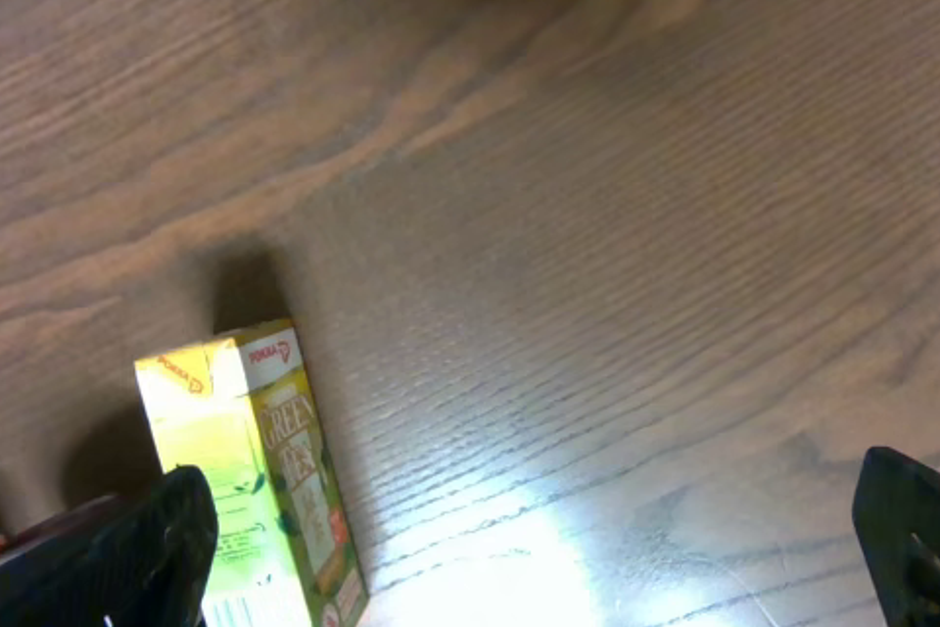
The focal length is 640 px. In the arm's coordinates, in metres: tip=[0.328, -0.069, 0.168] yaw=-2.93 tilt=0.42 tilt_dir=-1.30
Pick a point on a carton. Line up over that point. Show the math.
Carton: at (224, 388)
Spot straight below the gripper: (533, 359)
Error right in the picture: about -0.106 m
Error up in the picture: about -0.005 m
Picture right, in the arm's axes = (cos(yaw), sin(yaw)) = (cos(-2.93), sin(-2.93)) = (-0.978, -0.210)
Picture up, in the arm's axes = (-sin(yaw), cos(yaw)) = (0.210, -0.978)
Move = error right * picture right + error up * picture up = -0.106 * (-0.978, -0.210) + (-0.005) * (0.210, -0.978) = (0.103, 0.027) m
New position = tip + move = (0.328, -0.069) + (0.103, 0.027) = (0.431, -0.042) m
Distance to move = sqrt(0.103^2 + 0.027^2) = 0.106 m
Lined up before the move (within 0.02 m)? 0.106 >= 0.02, so no
